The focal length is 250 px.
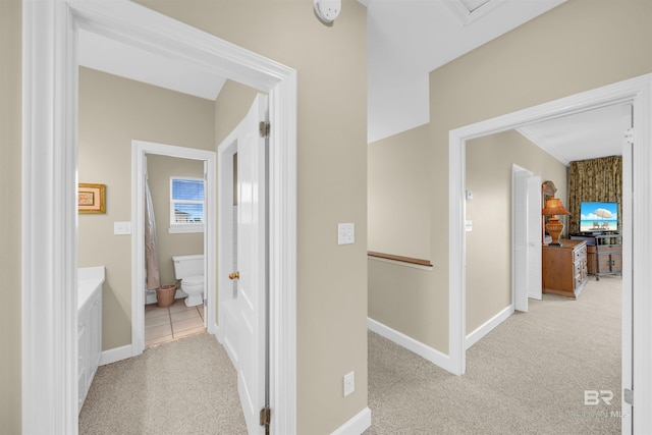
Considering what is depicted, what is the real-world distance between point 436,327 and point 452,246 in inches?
30.4

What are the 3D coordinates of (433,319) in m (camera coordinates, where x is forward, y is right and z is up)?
(2.30, 0.97, -0.92)

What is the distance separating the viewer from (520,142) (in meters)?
3.59

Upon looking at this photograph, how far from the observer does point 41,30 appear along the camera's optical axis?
2.43ft

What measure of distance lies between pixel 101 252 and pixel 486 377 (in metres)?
3.47

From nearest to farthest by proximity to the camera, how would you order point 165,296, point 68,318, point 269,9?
1. point 68,318
2. point 269,9
3. point 165,296

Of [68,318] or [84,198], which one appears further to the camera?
[84,198]

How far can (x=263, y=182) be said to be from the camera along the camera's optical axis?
1.28 meters

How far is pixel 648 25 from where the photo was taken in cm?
124

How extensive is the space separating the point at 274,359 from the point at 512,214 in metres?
3.58

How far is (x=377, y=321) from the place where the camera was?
2.90m

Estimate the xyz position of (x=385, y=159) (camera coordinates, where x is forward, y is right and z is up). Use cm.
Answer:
(426, 100, 97)

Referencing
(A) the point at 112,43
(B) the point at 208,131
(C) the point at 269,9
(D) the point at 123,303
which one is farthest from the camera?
(B) the point at 208,131

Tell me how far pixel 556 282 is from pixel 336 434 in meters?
4.53

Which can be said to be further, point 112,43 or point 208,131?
point 208,131

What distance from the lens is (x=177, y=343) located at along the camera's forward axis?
258 cm

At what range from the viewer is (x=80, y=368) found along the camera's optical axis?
165 cm

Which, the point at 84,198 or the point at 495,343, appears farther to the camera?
the point at 495,343

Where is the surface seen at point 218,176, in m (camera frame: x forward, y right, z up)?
(2.66, -1.12, 0.43)

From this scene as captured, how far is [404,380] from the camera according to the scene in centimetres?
204

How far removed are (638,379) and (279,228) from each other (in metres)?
1.97

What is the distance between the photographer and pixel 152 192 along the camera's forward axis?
155 inches

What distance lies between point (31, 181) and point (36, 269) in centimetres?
25
